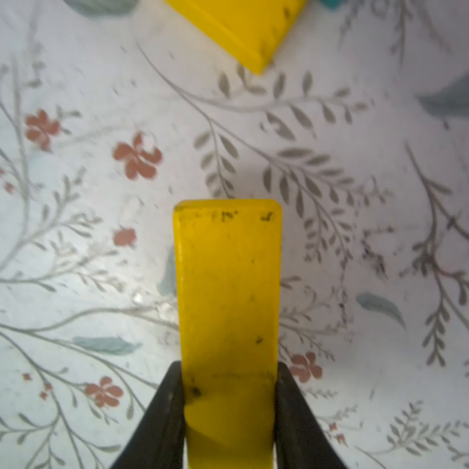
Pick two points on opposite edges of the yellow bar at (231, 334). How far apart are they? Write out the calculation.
Physical size ≈ 3.0 cm
Opposite edges: (180, 334), (277, 334)
Size in pixels = 277 − 180 = 97 px
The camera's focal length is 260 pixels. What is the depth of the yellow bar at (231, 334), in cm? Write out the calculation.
Distance from the camera = focal length × physical size ÷ size in pixels = 260 × 3.0 ÷ 97 = 8.0 cm
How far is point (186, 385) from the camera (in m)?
0.083
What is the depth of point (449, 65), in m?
0.092
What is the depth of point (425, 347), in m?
0.111
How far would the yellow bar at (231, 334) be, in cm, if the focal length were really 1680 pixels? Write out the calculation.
Distance from the camera = focal length × physical size ÷ size in pixels = 1680 × 3.0 ÷ 97 = 52.0 cm
